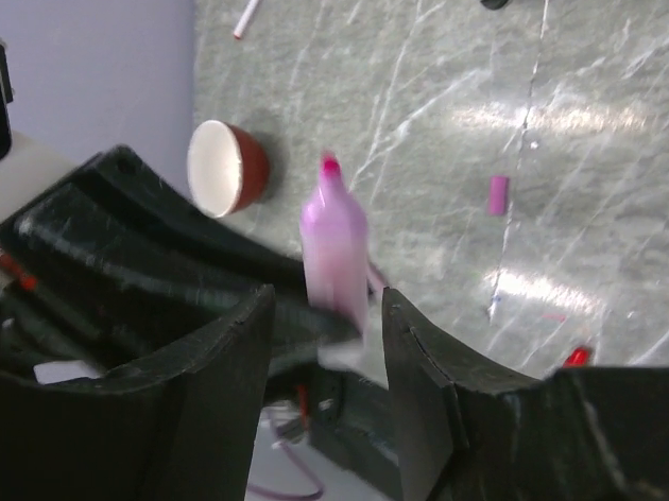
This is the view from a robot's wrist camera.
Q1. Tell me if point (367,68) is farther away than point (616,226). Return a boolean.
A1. True

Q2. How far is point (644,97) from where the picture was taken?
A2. About 26.1 centimetres.

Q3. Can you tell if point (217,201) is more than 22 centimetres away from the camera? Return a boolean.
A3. True

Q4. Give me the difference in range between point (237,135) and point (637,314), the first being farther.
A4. About 20.3 centimetres.

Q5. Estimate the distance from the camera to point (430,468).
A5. About 7.1 centimetres.

